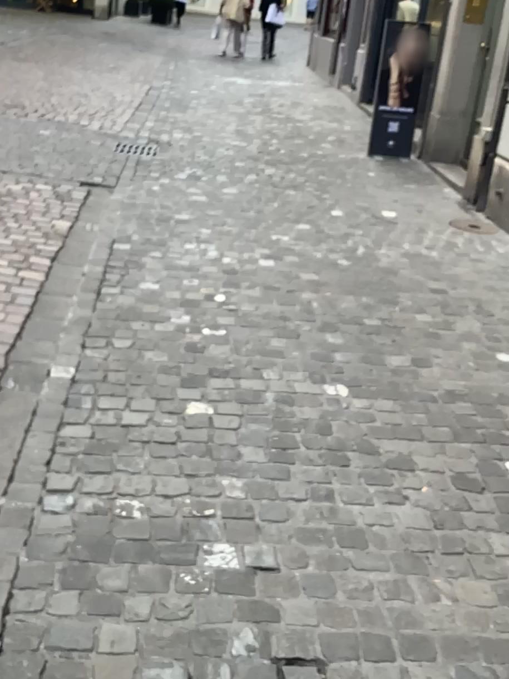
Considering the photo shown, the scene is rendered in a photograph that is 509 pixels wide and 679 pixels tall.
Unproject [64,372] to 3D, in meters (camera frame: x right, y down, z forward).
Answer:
(-0.69, 0.12, 3.26)

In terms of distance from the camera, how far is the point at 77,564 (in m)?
2.22

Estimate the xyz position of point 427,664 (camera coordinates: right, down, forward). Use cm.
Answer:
(38, 71, 203)

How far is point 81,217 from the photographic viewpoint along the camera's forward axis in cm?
487

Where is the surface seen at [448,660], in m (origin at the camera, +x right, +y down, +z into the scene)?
(0.43, 0.71, 2.05)

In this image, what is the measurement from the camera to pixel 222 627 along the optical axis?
6.80ft

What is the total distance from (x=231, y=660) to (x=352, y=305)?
251 centimetres

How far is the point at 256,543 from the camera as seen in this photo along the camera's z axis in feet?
7.84

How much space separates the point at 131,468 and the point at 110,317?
47.2 inches

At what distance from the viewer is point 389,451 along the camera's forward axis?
117 inches

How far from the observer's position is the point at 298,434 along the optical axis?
9.86ft

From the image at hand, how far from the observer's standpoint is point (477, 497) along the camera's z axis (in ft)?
8.98

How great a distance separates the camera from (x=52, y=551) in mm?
2263

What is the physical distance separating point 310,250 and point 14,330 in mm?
1909

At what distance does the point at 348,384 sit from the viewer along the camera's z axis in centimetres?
343
